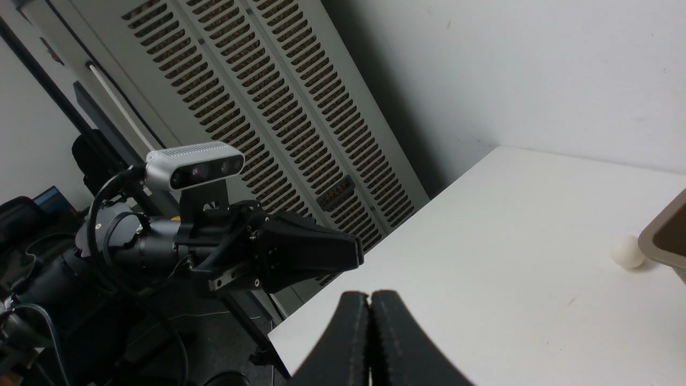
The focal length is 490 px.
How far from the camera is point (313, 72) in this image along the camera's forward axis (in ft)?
3.64

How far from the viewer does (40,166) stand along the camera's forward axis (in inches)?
87.81

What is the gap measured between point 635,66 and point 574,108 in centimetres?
14.6

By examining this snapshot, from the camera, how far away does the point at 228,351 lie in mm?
2234

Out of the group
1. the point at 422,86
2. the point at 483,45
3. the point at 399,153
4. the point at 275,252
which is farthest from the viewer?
the point at 399,153

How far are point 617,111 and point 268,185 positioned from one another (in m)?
0.70

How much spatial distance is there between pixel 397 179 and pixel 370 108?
0.709ft

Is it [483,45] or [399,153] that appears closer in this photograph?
[483,45]

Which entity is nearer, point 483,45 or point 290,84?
point 483,45

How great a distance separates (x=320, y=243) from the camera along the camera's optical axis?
371 millimetres

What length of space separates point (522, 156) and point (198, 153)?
72.0 cm

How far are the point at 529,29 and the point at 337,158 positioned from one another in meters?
0.55

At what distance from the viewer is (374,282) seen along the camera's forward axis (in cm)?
84.3

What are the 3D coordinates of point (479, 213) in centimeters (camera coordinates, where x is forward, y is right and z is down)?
(85.6, 22.1, 2.1)

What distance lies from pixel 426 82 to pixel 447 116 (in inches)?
3.78

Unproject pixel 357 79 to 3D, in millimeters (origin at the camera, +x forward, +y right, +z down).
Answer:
(1179, 10, -298)

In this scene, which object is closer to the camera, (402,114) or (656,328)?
(656,328)

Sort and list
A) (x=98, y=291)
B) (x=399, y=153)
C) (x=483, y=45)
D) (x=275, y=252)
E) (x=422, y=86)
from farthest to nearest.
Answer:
(x=399, y=153), (x=422, y=86), (x=483, y=45), (x=98, y=291), (x=275, y=252)

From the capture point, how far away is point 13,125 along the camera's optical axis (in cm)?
213.9

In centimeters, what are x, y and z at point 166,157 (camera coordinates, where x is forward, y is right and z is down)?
(35.5, -13.6, -3.2)

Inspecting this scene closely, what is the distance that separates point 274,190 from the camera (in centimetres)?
111.5

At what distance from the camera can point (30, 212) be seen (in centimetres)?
206.7

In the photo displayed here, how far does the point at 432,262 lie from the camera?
0.81 metres
